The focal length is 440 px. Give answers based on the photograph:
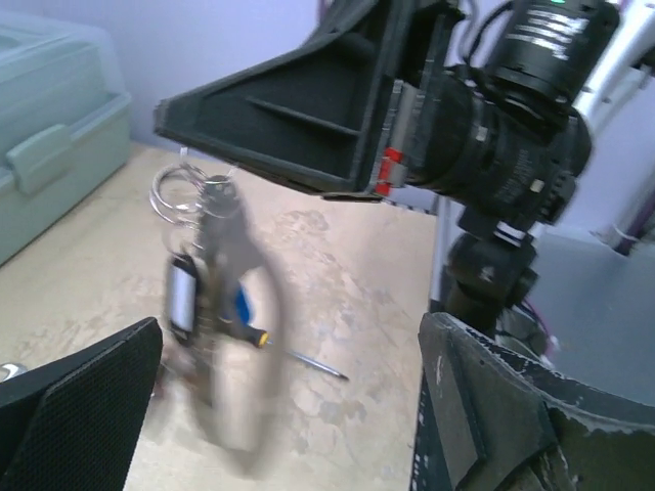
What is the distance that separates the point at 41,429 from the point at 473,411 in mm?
89

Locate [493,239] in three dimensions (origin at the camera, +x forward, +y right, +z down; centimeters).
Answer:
(45.1, 17.0, -0.6)

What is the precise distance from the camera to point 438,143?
210mm

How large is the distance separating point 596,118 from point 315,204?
0.420 m

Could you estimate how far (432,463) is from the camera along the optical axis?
410mm

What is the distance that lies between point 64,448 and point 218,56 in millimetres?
741

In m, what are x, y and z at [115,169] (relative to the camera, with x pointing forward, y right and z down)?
(0.709, -0.346, -0.124)

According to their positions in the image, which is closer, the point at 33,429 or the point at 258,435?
the point at 33,429

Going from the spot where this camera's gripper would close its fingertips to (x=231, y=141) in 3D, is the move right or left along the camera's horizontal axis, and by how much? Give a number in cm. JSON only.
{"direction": "left", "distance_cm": 2.7}

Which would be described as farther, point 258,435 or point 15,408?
point 258,435

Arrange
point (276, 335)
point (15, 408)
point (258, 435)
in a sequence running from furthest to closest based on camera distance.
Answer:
1. point (276, 335)
2. point (258, 435)
3. point (15, 408)

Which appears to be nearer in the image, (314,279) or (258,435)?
(258,435)

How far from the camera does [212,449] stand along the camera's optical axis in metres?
0.396

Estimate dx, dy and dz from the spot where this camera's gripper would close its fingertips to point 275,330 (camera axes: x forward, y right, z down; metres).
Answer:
(0.362, -0.050, 0.074)

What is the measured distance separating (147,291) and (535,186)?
448mm

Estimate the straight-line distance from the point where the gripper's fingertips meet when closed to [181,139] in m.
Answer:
0.082

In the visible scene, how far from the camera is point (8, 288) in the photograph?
50.5 cm

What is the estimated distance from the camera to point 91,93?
61.6cm

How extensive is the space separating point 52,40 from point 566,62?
24.19 inches

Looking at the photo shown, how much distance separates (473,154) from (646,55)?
0.933 ft

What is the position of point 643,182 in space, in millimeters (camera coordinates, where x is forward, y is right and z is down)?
(672, 481, -96)

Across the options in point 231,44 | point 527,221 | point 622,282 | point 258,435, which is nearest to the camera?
point 527,221

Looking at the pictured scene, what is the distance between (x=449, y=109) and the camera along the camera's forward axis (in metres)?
0.208

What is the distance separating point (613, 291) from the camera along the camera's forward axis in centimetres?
63.5

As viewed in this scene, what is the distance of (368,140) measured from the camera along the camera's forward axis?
18.6 cm

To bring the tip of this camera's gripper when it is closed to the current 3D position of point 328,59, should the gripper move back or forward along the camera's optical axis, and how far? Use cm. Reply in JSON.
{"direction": "forward", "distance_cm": 4.0}

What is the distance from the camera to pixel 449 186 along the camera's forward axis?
0.768 feet
